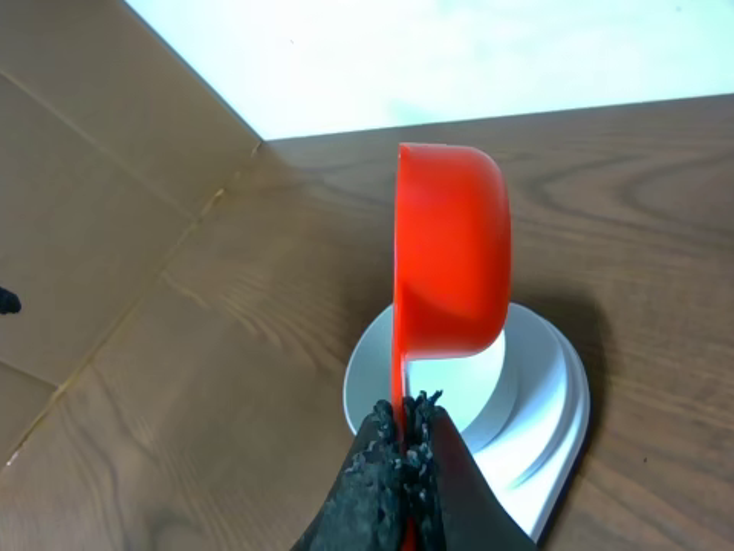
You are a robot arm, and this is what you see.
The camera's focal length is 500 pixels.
Question: Report the point-to-point distance between the spot at pixel (38, 358) and the spot at pixel (665, 238). Answer in cm. Use a full sentence.
Answer: The Euclidean distance from the spot at pixel (38, 358) to the spot at pixel (665, 238) measures 97.9 centimeters.

Question: i need the depth for the spot at pixel (665, 238)
Answer in cm. Use a full sentence.
Answer: From the viewpoint of this photo, the spot at pixel (665, 238) is 35.0 centimeters away.

Question: The spot at pixel (531, 211) and the spot at pixel (158, 35): which of them is farther from the lens? Use a full sentence.
Answer: Of the two, the spot at pixel (531, 211) and the spot at pixel (158, 35), the farther is the spot at pixel (158, 35).

Question: please estimate depth for the spot at pixel (436, 296)
Answer in cm. Use a full sentence.
Answer: Seen from the camera, the spot at pixel (436, 296) lies at a depth of 10.0 centimeters.

